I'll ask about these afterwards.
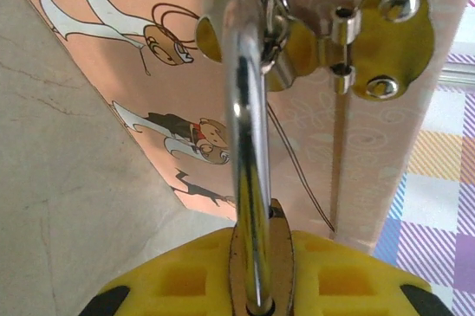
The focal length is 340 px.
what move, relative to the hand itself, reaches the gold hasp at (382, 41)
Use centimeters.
Right 2.0 cm, up 5.9 cm, back 1.0 cm
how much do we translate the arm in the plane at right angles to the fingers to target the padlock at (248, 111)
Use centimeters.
Left 0.3 cm, up 5.1 cm
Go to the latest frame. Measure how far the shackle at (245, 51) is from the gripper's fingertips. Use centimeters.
6.2 cm
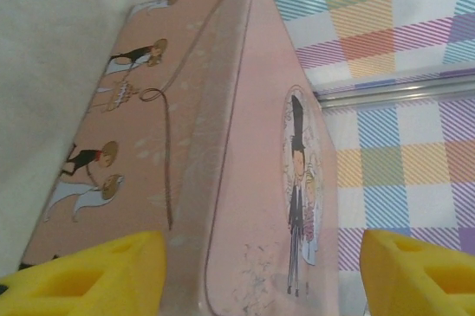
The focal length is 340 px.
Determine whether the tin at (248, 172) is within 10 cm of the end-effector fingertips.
Yes
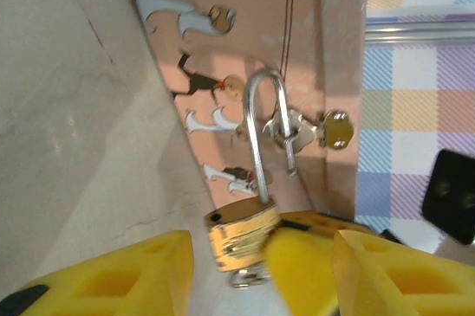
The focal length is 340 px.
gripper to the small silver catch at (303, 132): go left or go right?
Right
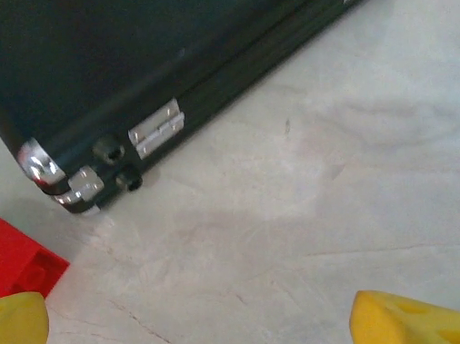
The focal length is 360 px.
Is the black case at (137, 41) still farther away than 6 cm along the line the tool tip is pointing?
Yes
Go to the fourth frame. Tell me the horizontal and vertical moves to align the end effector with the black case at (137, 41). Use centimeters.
Left 3.0 cm, up 5.5 cm
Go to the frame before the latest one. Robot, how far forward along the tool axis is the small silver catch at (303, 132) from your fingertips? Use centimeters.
6.2 cm
